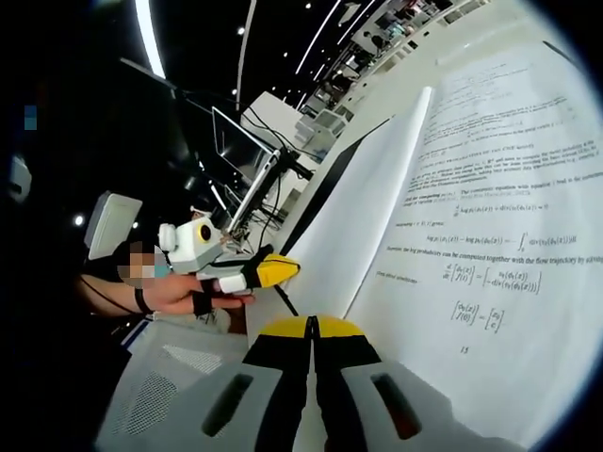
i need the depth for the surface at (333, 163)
Maybe 454 mm.
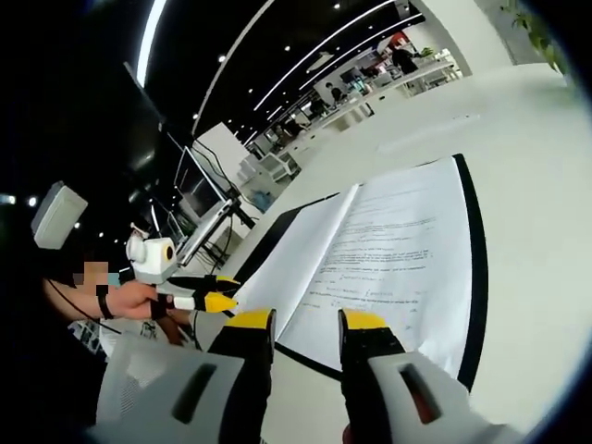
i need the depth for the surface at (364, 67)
Maybe 3405 mm.
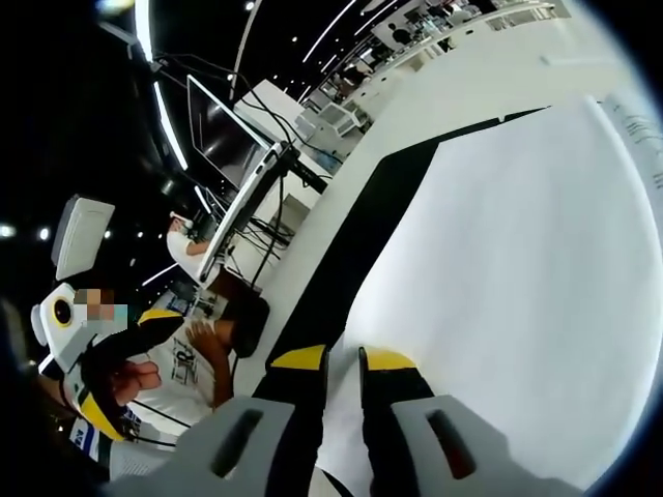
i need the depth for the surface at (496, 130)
Maybe 134 mm.
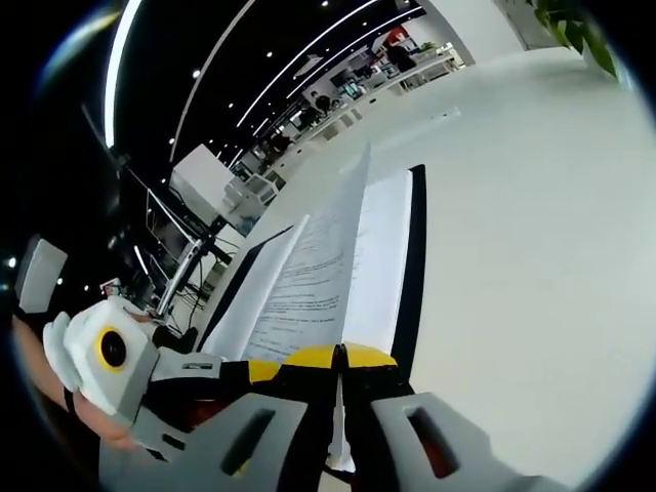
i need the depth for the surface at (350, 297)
Maybe 172 mm.
